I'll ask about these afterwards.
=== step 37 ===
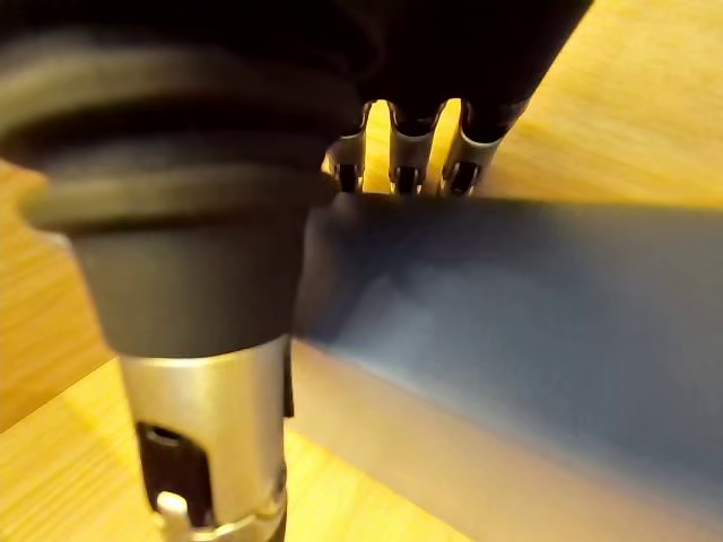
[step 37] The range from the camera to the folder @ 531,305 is 89 millimetres.
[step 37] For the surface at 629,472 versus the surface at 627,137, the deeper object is the surface at 627,137.
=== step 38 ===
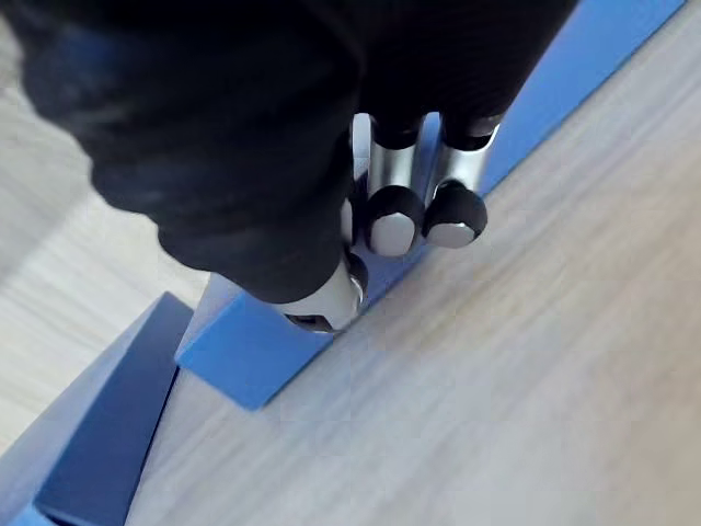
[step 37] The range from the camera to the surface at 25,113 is 42 millimetres.
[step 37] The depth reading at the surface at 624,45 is 105 millimetres.
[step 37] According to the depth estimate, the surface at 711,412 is 64 millimetres from the camera.
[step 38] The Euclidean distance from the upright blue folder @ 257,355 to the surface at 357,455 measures 59 millimetres.
